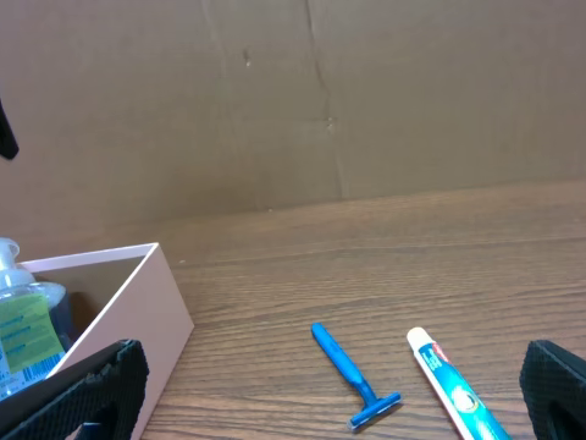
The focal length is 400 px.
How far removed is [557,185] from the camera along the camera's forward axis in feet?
1.748

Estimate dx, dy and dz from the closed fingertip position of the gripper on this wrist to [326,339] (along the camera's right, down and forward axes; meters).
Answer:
(0.022, 0.070, 0.252)

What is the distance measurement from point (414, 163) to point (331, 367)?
363 millimetres

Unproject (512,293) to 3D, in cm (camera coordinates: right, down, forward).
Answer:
(21.0, 7.1, 36.0)

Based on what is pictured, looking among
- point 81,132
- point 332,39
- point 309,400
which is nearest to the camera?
point 309,400

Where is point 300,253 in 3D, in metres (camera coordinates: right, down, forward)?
(0.012, 0.044, 0.520)

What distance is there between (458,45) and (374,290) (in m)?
0.343

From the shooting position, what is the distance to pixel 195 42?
22.61 inches

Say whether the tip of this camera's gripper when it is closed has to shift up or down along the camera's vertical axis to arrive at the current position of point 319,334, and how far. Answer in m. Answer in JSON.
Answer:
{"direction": "down", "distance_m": 0.068}

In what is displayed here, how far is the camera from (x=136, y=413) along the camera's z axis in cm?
10.0

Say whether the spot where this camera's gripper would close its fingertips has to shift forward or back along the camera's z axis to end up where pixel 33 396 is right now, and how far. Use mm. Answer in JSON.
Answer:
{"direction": "back", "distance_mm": 24}

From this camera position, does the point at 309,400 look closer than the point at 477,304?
Yes

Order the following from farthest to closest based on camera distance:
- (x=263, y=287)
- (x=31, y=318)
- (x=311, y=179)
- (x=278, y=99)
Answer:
1. (x=311, y=179)
2. (x=278, y=99)
3. (x=263, y=287)
4. (x=31, y=318)

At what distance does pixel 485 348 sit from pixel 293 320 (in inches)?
7.09

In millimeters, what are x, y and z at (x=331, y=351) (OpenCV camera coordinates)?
(33, 110, 331)

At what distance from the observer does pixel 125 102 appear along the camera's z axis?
25.17 inches

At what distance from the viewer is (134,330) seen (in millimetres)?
318

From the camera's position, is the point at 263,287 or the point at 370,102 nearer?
the point at 263,287

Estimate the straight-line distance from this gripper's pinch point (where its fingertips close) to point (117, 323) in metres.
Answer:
0.247

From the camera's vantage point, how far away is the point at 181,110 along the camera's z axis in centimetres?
62.6

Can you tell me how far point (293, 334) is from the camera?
0.383m

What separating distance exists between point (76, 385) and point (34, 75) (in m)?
0.723

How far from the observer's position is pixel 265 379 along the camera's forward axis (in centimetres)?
34.1

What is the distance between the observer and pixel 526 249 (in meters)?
0.416

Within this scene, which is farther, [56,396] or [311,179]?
[311,179]

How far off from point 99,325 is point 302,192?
1.360ft

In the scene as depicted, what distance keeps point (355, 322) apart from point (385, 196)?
293mm
